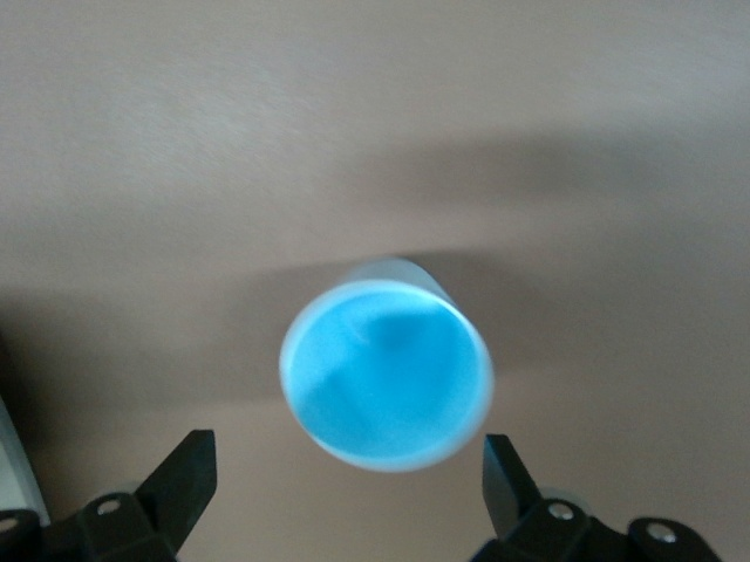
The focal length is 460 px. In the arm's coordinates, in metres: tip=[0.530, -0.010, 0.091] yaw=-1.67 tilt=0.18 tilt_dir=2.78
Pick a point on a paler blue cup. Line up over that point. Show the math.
Paler blue cup: at (387, 368)
Spot straight below the gripper: (361, 387)
Offset right in the picture: about 0.011 m
Offset up in the picture: about -0.002 m
Picture right, in the arm's axes = (cos(yaw), sin(yaw)) = (cos(-1.67), sin(-1.67)) = (-0.099, -0.995)
Picture up, in the arm's axes = (-sin(yaw), cos(yaw)) = (0.995, -0.099)
Move = offset right * picture right + offset up * picture up = 0.011 * (-0.099, -0.995) + (-0.002) * (0.995, -0.099) = (-0.003, -0.011) m
New position = tip + move = (0.530, -0.010) + (-0.003, -0.011) = (0.527, -0.021) m
Distance to move = sqrt((-0.003)^2 + (-0.011)^2) = 0.011 m
Already lined up (within 0.02 m)? 0.011 < 0.02, so yes
